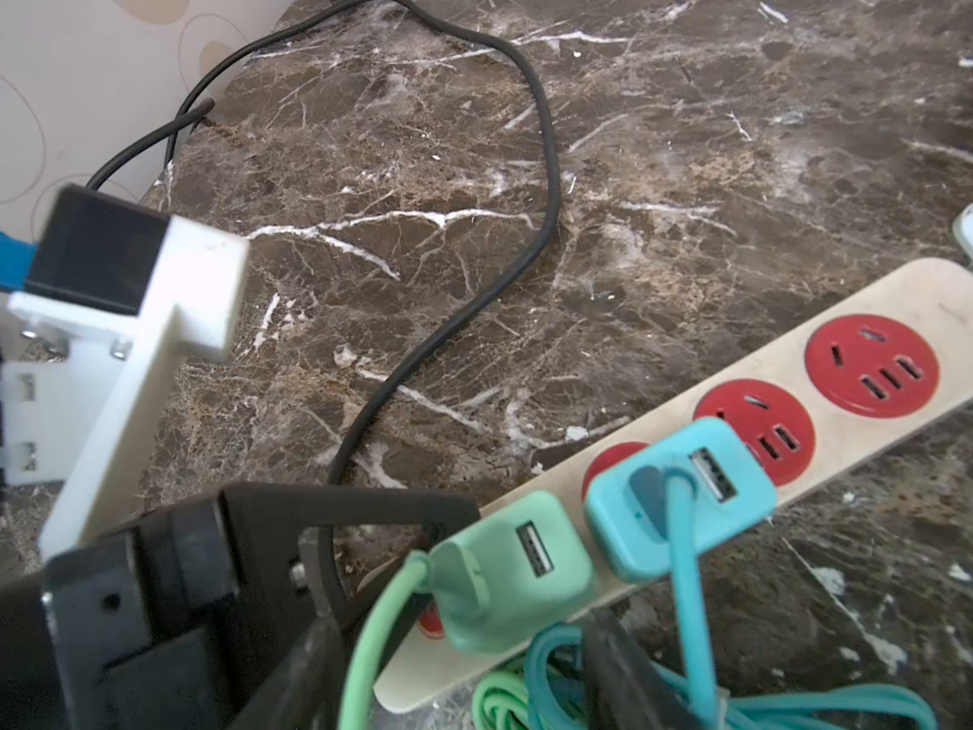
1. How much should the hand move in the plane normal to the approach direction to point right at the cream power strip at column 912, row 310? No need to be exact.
0.15 m right; 0.04 m up
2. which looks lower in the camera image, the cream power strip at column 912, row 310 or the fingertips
the fingertips
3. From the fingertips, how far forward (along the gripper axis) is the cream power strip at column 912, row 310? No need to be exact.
0.09 m
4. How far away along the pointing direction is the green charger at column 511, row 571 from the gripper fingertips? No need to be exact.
0.03 m
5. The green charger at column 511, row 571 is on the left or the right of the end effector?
right
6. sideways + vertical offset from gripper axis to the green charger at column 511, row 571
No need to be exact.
0.01 m right; 0.02 m down
